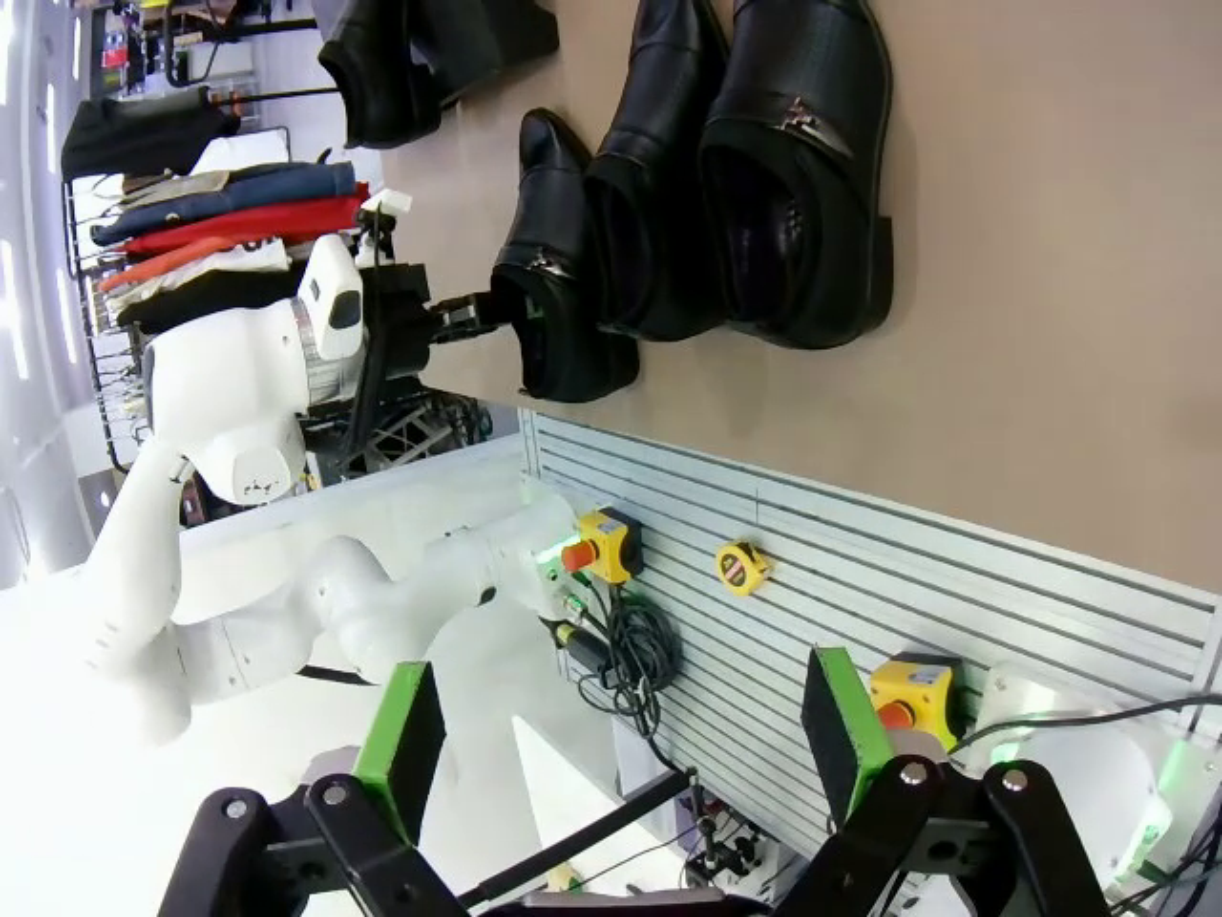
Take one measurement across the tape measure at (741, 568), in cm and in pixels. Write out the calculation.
Real span: about 6.2 cm
Edge pixels: (721, 548), (759, 586)
Span in the image = sqrt((759 - 721)^2 + (586 - 548)^2) = 54 px
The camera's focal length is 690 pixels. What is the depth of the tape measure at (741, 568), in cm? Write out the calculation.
Distance = focal length * real span / span in the image = 690 * 6.2 / 54 = 79.2 cm
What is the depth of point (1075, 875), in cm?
6.9
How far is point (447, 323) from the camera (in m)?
0.544
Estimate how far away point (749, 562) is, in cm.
74.3
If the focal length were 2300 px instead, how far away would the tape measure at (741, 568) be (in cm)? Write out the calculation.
Distance = focal length * real span / span in the image = 2300 * 6.2 / 54 = 264.1 cm
